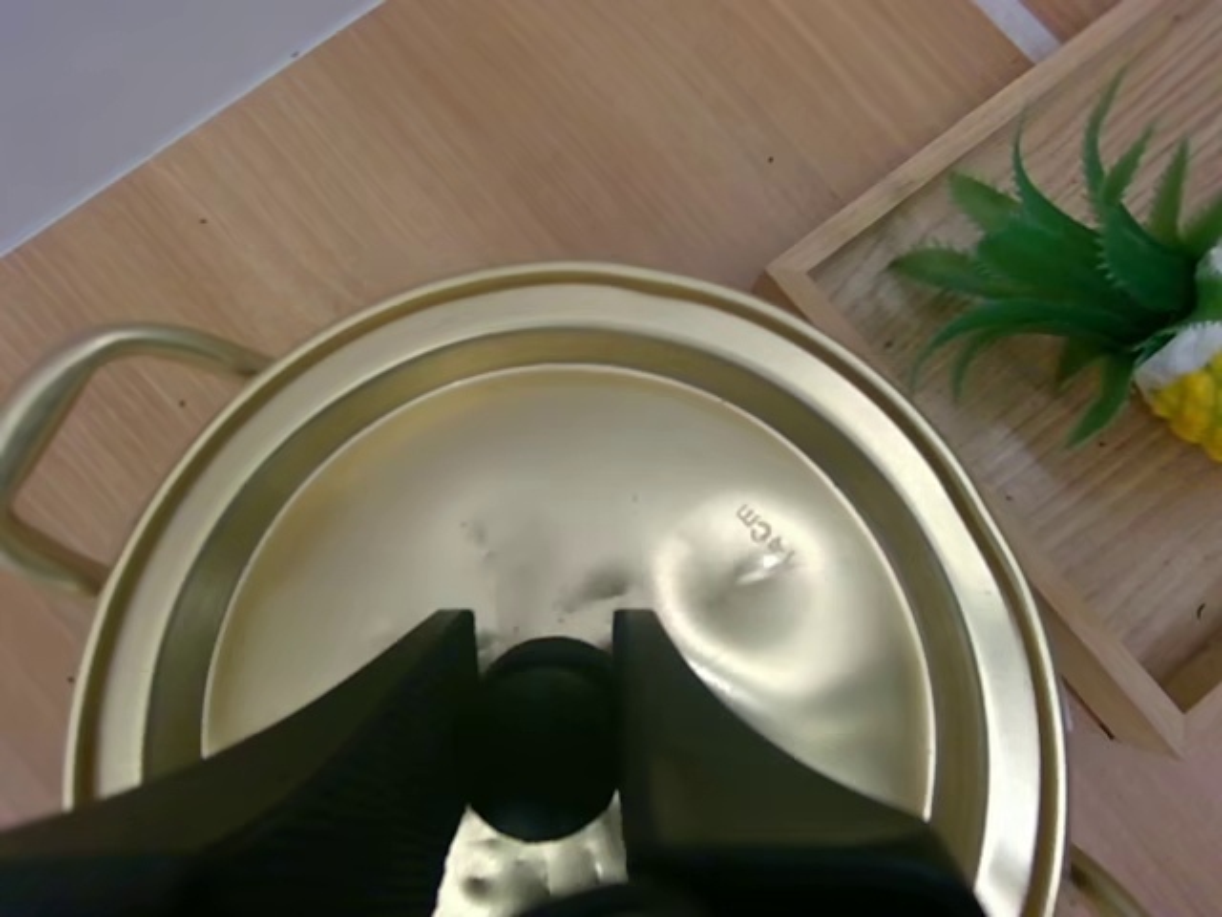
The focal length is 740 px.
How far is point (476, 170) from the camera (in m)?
0.23
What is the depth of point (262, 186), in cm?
22.5
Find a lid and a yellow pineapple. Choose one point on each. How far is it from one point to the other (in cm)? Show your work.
Lid: at (548, 447), depth ≈ 14.3 cm
Yellow pineapple: at (1127, 291), depth ≈ 16.2 cm
Difference in the image plane ≈ 13.0 cm
Depth difference = 16.2 - 14.3 = 1.9 cm
Distance = sqrt(difference in the image plane^2 + depth difference^2) = sqrt(13.0^2 + 1.9^2) = 13.1 cm
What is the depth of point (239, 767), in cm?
7.1
